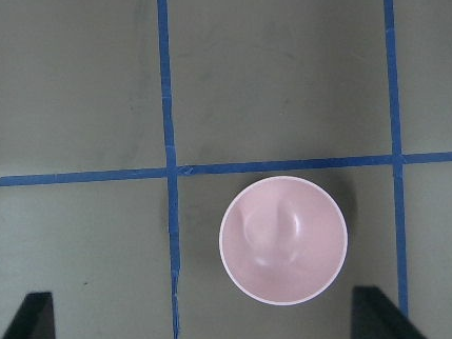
For a 20 cm opening, is the bowl located at (283, 238) narrow enough?
1) Yes
2) No
1)

